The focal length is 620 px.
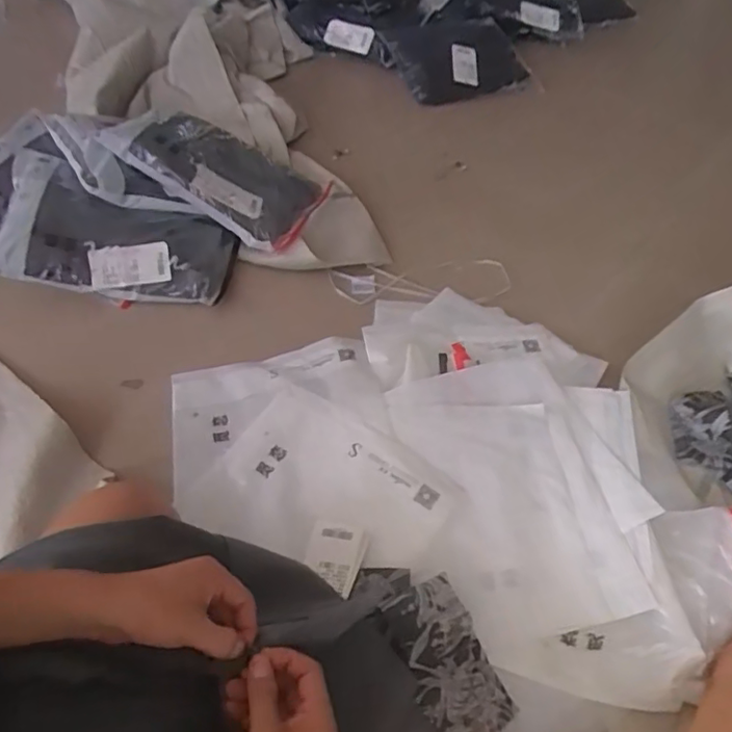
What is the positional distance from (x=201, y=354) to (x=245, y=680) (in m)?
0.539

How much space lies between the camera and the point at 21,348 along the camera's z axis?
932 mm

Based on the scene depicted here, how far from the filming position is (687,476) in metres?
0.869

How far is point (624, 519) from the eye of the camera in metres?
0.763

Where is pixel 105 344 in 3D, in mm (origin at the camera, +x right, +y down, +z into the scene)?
(-396, -32, 946)

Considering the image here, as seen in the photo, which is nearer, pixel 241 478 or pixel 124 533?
pixel 124 533

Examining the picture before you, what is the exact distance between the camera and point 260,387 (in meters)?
0.894

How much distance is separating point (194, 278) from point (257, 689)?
64.1cm

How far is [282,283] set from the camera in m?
1.056

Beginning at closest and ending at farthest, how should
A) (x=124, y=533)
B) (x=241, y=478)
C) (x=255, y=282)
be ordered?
(x=124, y=533) < (x=241, y=478) < (x=255, y=282)

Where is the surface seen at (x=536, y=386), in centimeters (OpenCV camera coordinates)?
(24.4, 2.9, 89.3)

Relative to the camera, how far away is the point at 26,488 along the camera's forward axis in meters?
0.750

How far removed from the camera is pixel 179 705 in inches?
20.56

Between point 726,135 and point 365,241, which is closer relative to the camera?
point 365,241

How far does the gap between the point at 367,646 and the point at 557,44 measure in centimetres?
181.7

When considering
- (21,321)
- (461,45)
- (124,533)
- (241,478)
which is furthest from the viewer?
(461,45)

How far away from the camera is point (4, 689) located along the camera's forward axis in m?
0.483

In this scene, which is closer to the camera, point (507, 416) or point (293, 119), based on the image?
point (507, 416)

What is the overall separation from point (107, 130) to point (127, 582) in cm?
75.7

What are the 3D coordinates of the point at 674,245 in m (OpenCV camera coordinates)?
(0.681, -0.265, 1.375)

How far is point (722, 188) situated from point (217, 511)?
138.1cm

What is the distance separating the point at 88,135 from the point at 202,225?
223 mm

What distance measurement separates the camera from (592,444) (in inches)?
33.12
